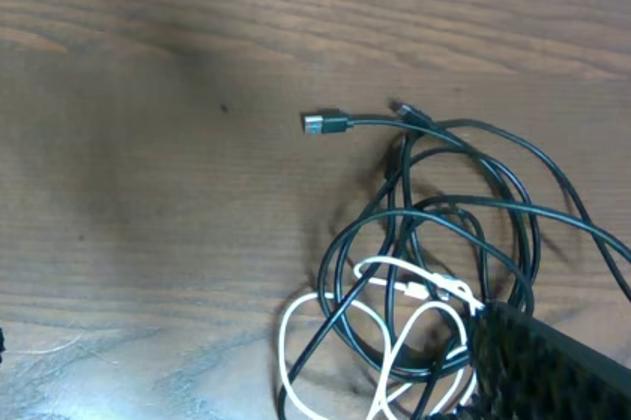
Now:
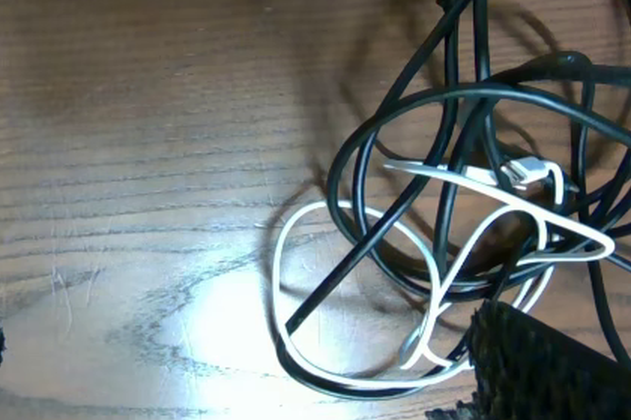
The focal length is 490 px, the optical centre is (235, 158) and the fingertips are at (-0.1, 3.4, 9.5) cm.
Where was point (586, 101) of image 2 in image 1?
[479, 235]
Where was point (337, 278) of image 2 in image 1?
[319, 337]
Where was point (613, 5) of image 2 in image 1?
[492, 193]
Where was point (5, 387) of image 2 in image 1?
[70, 417]
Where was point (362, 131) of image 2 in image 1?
[339, 237]
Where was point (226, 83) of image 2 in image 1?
[256, 212]
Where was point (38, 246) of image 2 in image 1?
[120, 306]
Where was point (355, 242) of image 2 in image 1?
[332, 314]
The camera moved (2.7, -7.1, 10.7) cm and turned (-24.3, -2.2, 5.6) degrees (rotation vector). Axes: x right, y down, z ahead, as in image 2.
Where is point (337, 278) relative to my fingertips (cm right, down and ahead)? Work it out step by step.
Same point in image 1: (319, 337)
Lens distortion: small
With the camera's turn undone = (319, 337) rotated by (24.3, 2.2, -5.6) degrees = (340, 113)
Disparity in y = 113 - 278 = -165 px
Pixels from centre = 113 - 158 = -45 px
Depth = (focal length × move down - pixels from centre × move ahead) / disparity = (490 × (-7.1) - (-45) × 10.7) / (-165) = (-3479 - (-481.5)) / (-165) = -2997.5 / (-165) = 18.2 cm
Right of the camera = (x - centre x) × depth / focal length = (337 - 235) × 18.2 / 490 = 3.8 cm
Down from the camera = (y - centre y) × depth / focal length = (278 - 158) × 18.2 / 490 = 4.5 cm
From the fingertips = (right, down, depth) - fingertips = (3.8, 4.5, 18.2) - (-0.1, 3.4, 9.5) = (3.9, 1.1, 8.7) cm
Is that point where the fingertips would close? no
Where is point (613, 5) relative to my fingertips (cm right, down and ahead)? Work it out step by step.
Same point in image 1: (492, 193)
Lens distortion: small
With the camera's turn undone = (492, 193) rotated by (24.3, 2.2, -5.6) degrees = (529, -54)
Disparity in x = 529 - 613 = -84 px
Pixels from centre = 529 - 235 = 294 px
Depth = (focal length × move right - pixels from centre × move ahead) / disparity = (490 × 2.7 - 294 × 10.7) / (-84) = (1323 - 3145.8) / (-84) = -1822.8 / (-84) = 21.7 cm
Right of the camera ≈ 17.0 cm
Down from the camera ≈ -6.9 cm
From the fingertips = (right, down, depth) - fingertips = (17.0, -6.9, 21.7) - (-0.1, 3.4, 9.5) = (17.1, -10.3, 12.2) cm
Is that point where the fingertips would close? no
